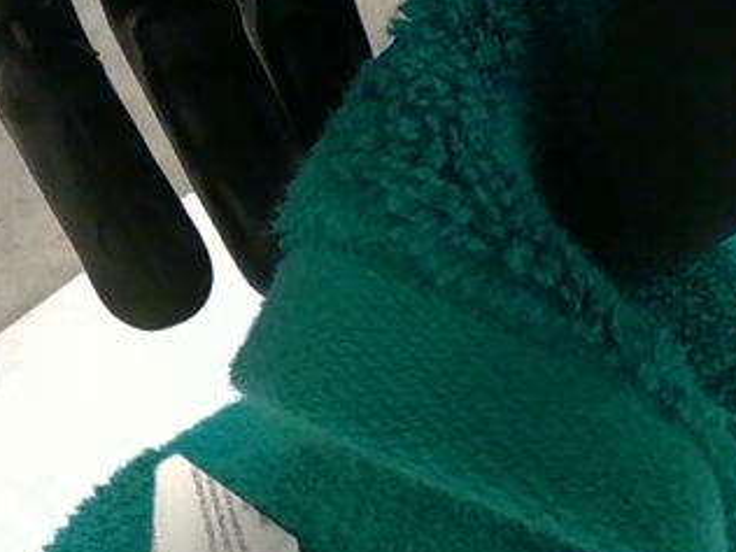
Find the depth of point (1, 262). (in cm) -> Depth: 51.0 cm.
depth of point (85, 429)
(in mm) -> Maybe 360 mm.
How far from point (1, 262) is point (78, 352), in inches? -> Estimated: 4.5 in.
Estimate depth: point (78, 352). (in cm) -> 42.8 cm from the camera.
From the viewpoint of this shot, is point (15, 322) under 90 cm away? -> Yes
